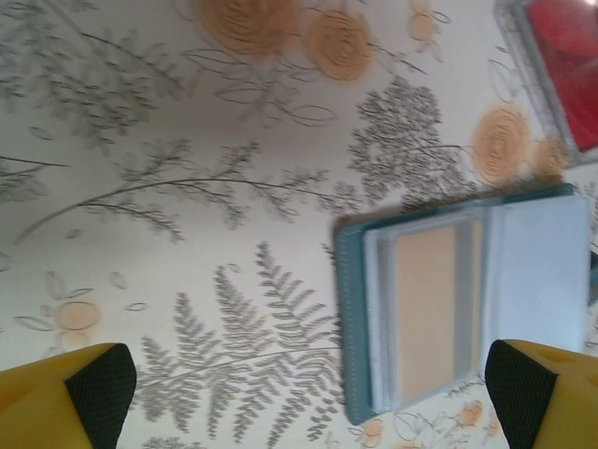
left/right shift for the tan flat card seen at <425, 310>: 6 cm right.
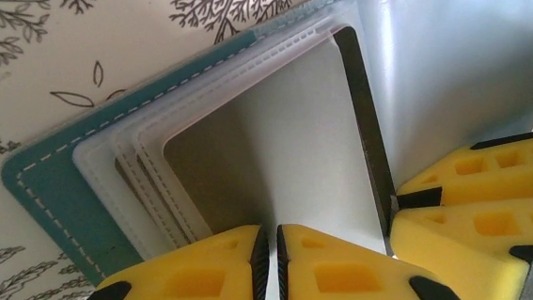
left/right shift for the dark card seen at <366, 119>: 3 cm right.
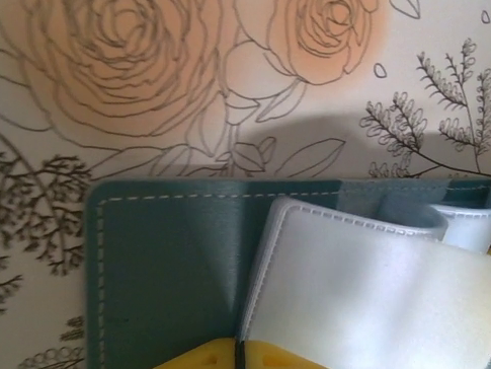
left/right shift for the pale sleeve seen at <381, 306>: 4 cm right.
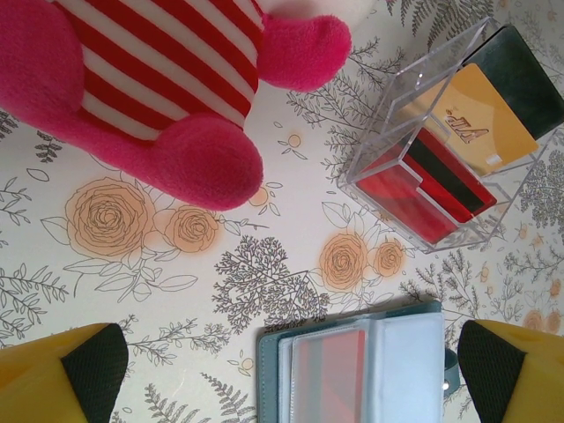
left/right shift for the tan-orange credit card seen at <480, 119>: 12 cm right.
